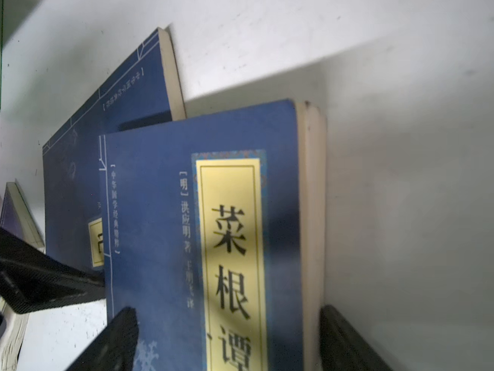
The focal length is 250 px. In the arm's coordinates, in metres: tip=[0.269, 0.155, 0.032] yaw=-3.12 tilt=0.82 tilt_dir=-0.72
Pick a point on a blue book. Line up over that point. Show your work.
Blue book: pixel (213, 184)
Going straight down, the gripper lands at: (229, 320)
Error right in the image ~ -0.006 m
Error up in the image ~ 0.047 m
Image right, in the arm's axes = (cos(yaw), sin(yaw)) = (cos(-3.12), sin(-3.12)) = (-1.000, -0.022)
Image up, in the arm's axes = (-sin(yaw), cos(yaw)) = (0.022, -1.000)
Move = error right * image right + error up * image up = -0.006 * (-1.000, -0.022) + 0.047 * (0.022, -1.000) = (0.007, -0.047) m
New position = tip + move = (0.269, 0.155) + (0.007, -0.047) = (0.276, 0.108) m
Distance to move = sqrt(0.007**2 + (-0.047)**2) = 0.048 m
Lined up before the move (within 0.02 m)? 0.048 >= 0.02, so no
